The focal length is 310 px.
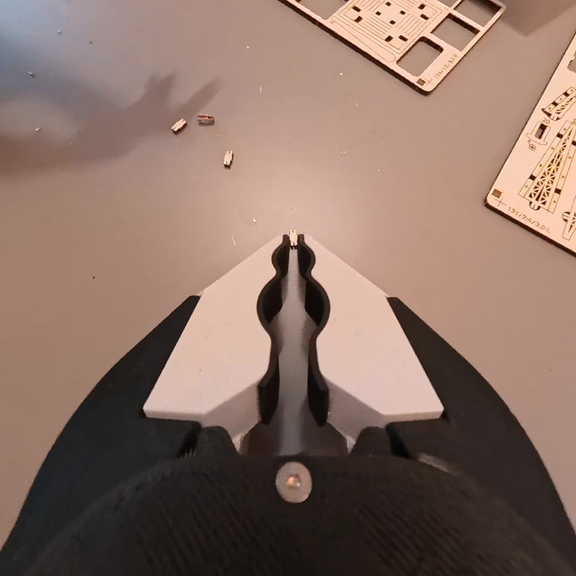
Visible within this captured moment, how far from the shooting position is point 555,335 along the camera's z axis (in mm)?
145

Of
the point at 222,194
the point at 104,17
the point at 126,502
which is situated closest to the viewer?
the point at 126,502

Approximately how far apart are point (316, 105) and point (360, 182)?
54 mm

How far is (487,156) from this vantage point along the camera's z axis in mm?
164

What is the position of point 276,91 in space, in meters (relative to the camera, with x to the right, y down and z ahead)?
(-0.007, -0.115, 0.172)

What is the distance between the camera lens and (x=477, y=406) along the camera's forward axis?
66 mm

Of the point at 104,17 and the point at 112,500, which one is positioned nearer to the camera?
the point at 112,500

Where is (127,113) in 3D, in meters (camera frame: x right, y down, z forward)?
(-0.089, -0.098, 0.168)

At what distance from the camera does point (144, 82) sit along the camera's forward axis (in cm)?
17.3

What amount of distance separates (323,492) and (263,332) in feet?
0.131

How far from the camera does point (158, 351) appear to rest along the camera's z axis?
0.079 metres

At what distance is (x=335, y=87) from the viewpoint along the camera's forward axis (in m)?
0.173

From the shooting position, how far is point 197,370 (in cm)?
7.4

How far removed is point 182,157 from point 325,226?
3.37 inches

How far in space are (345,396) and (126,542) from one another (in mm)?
43

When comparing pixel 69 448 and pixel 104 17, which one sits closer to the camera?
pixel 69 448

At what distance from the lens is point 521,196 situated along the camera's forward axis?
0.514ft

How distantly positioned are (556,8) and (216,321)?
0.289m

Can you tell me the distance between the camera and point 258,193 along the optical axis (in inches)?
6.27

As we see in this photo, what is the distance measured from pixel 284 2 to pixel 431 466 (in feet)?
0.823

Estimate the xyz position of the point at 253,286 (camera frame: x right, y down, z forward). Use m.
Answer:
(-0.011, -0.001, 0.099)

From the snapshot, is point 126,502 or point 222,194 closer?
point 126,502

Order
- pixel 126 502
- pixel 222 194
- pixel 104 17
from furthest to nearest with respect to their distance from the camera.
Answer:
pixel 104 17, pixel 222 194, pixel 126 502
